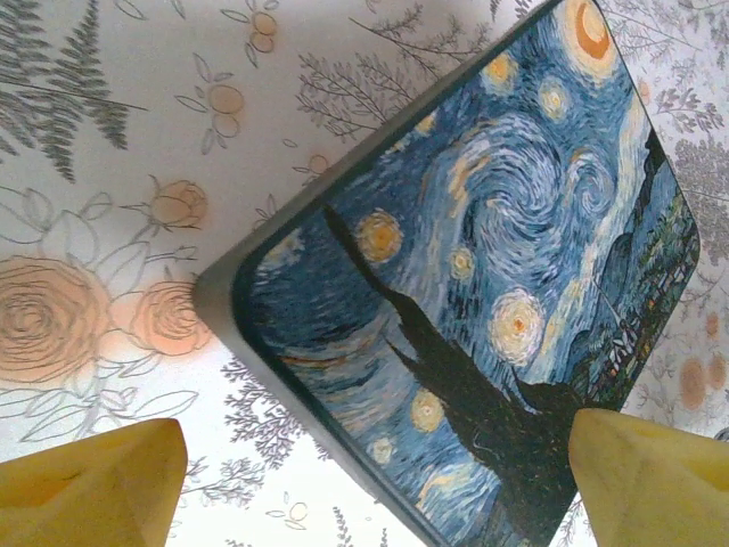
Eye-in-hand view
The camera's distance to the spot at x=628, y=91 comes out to 169 mm.
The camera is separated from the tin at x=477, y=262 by 127 mm.
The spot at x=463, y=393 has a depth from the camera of 123 mm.
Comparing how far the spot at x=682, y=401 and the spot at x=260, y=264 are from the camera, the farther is the spot at x=682, y=401.
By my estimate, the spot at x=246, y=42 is 173 mm from the camera.
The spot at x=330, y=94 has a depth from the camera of 190 mm.
